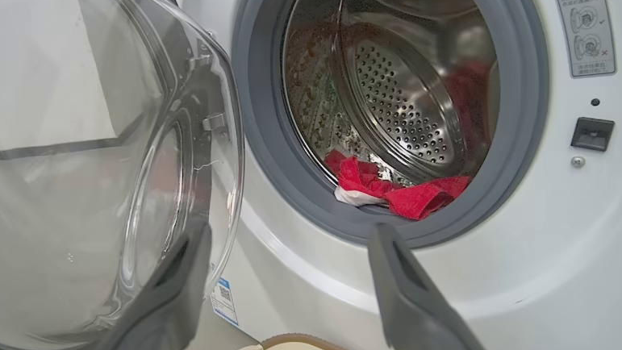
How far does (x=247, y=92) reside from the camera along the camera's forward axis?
48.4cm

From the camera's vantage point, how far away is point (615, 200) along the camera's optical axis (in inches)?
11.73

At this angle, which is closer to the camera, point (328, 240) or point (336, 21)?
point (328, 240)

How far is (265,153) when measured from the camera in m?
0.52

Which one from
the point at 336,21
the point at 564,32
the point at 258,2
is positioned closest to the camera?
the point at 564,32

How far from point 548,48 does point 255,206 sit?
0.39 metres

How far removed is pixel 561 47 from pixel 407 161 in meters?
0.52

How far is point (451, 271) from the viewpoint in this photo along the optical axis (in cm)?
40.8

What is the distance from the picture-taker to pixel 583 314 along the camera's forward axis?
325 mm

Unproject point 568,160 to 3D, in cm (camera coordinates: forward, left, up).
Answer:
(31.2, -19.2, 1.1)

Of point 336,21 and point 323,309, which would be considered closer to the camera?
point 323,309

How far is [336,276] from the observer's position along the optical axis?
1.680 feet

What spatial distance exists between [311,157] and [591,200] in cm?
34.3

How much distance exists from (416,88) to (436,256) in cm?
42.8

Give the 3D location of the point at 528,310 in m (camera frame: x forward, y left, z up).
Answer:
(0.352, -0.189, -0.119)

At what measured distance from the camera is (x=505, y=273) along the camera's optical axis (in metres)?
0.37

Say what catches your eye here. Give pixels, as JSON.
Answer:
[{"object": "clothes", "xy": [398, 191]}]

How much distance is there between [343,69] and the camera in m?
0.84
